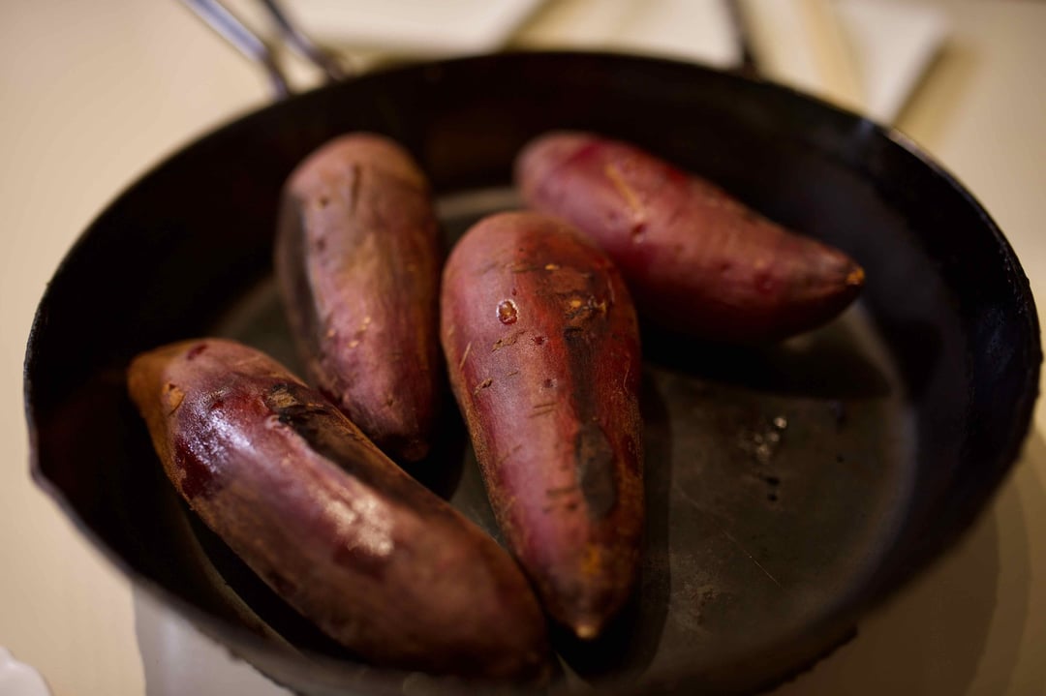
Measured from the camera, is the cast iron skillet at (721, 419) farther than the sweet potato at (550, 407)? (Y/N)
Y
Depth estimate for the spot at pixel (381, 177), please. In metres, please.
0.310 m
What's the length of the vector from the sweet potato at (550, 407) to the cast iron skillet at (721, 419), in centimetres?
7.1 cm
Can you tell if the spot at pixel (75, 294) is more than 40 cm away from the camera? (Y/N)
N
